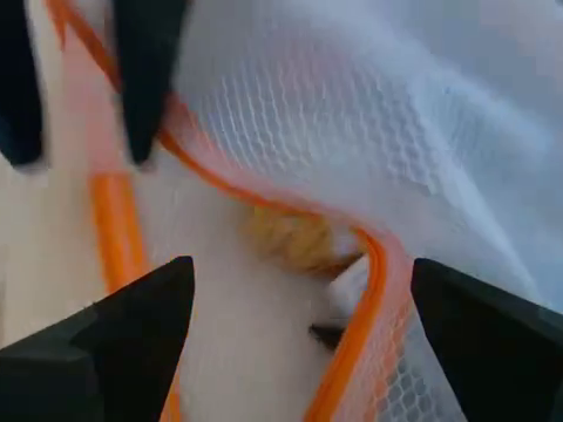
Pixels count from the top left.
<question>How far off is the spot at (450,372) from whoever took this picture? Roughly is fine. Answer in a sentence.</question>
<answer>Along the camera's viewing axis, the spot at (450,372) is 0.09 m out.</answer>
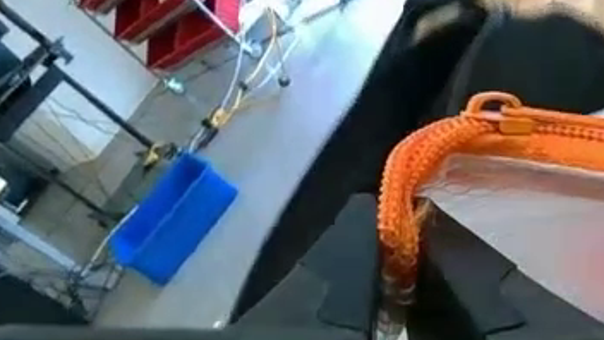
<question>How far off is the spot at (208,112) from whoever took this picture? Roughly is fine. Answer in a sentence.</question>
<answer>Along the camera's viewing axis, the spot at (208,112) is 3.74 m out.</answer>
